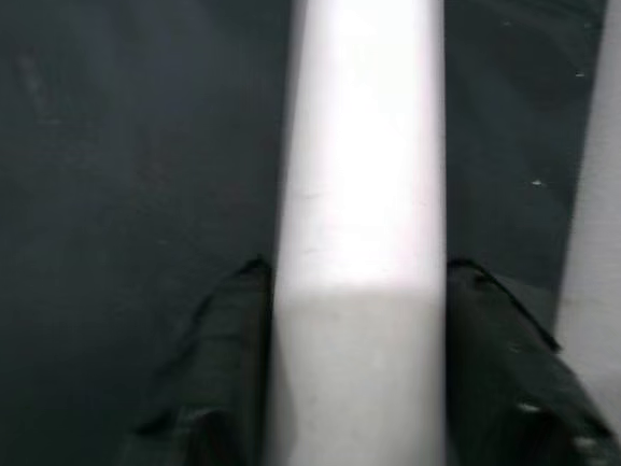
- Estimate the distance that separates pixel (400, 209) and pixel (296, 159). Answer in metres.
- approximately 0.024 metres
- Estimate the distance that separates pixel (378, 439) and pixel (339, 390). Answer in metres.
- approximately 0.010 metres
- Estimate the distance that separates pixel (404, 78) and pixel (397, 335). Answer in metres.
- approximately 0.054 metres
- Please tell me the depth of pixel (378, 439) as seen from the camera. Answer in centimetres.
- approximately 6.8 centimetres
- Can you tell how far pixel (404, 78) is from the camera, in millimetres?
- approximately 91 millimetres
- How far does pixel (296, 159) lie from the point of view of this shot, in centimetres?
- approximately 8.9 centimetres
